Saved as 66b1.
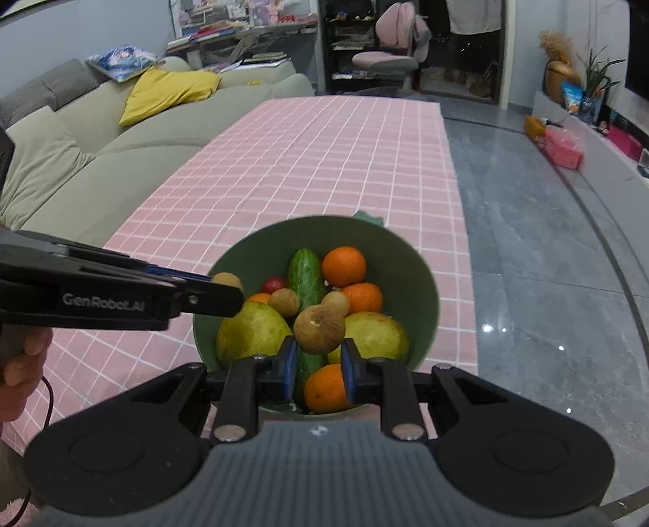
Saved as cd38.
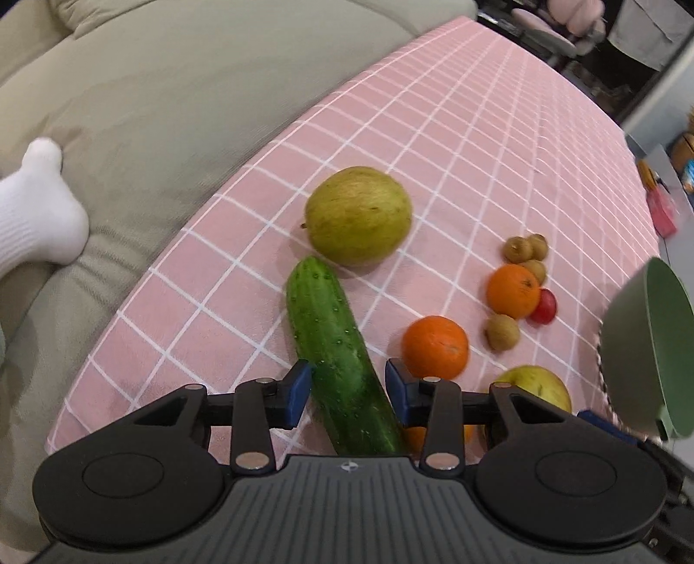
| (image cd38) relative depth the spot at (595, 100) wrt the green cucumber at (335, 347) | 188.7 centimeters |
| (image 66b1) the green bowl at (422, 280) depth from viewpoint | 24.4 centimeters |
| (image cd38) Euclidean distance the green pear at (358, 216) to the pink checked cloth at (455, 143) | 21.8 centimeters |
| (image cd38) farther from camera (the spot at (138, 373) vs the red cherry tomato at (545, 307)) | the red cherry tomato at (545, 307) |
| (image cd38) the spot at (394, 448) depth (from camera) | 14.4 centimeters |
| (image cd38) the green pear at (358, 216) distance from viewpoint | 18.5 centimeters |
